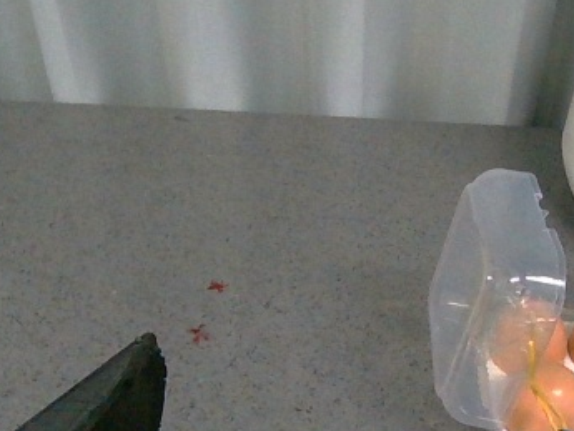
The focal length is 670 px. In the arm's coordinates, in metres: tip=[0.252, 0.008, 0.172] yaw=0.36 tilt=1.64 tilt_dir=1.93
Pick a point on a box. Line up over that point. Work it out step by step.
Box: pixel (503, 260)
Going straight down, the gripper lands: below the image
Error right in the image ≈ 0.044 m
Error up in the image ≈ 0.146 m
Image right, in the arm's axes = (cos(yaw), sin(yaw)) = (cos(0.36), sin(0.36)) = (0.936, 0.352)
Image up, in the arm's axes = (-sin(yaw), cos(yaw)) = (-0.352, 0.936)
Move = error right · image right + error up · image up = 0.044 · (0.936, 0.352) + 0.146 · (-0.352, 0.936) = (-0.010, 0.152) m
Goal = tip + move = (0.252, 0.008) + (-0.010, 0.152) = (0.242, 0.160) m
Length of the move = √((-0.010)² + 0.152²) = 0.152 m
Lined up to begin with (within 0.02 m)? 0.152 ≥ 0.02, so no
